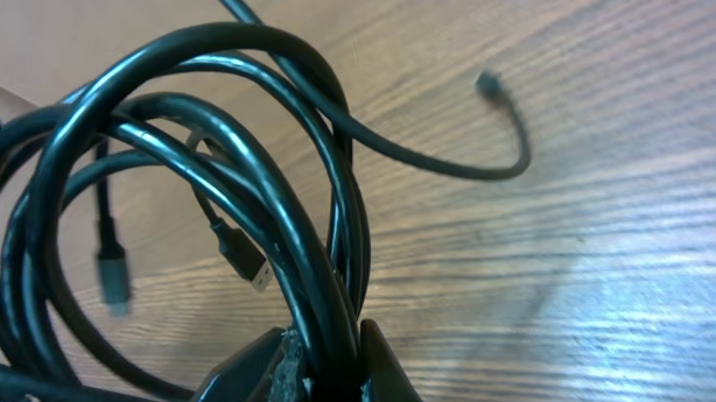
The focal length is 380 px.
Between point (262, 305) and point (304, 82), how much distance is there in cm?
22.0

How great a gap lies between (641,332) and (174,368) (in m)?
0.323

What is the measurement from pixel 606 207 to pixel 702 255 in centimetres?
3.8

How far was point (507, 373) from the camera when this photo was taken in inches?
6.90

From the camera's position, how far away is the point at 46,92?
0.702m

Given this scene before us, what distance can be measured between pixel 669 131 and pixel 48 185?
0.235 meters

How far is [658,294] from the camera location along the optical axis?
0.157m

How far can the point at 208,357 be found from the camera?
0.293 meters

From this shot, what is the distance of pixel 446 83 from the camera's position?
0.877 feet

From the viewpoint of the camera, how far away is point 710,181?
6.36 inches

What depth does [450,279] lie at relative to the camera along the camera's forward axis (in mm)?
208

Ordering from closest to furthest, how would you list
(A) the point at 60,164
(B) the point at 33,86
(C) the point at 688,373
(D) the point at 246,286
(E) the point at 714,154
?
(A) the point at 60,164
(C) the point at 688,373
(E) the point at 714,154
(D) the point at 246,286
(B) the point at 33,86

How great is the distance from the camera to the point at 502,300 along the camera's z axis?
0.621ft

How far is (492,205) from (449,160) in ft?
0.142

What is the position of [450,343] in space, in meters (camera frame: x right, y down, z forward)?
(0.047, 0.073, 0.195)

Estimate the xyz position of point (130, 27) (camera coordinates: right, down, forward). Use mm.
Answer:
(-351, -267, 566)

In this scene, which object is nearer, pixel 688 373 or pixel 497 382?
pixel 688 373

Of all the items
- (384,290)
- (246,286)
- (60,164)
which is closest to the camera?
(60,164)

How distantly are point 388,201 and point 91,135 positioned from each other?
7.61 inches

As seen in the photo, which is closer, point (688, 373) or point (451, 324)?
point (688, 373)

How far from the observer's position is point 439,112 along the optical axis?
0.260m

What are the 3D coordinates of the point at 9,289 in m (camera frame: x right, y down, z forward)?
(-0.092, 0.023, 0.097)
